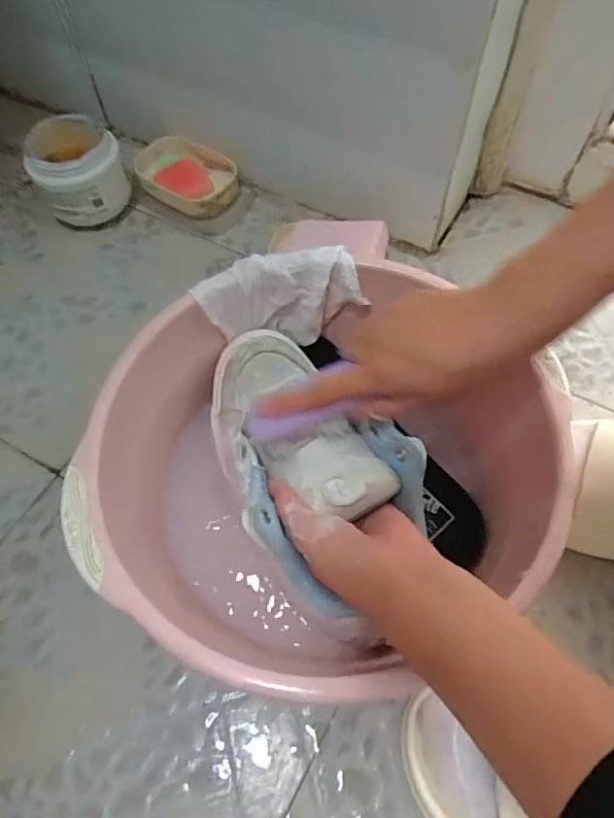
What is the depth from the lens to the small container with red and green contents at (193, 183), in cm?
65.1
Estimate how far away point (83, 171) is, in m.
0.565
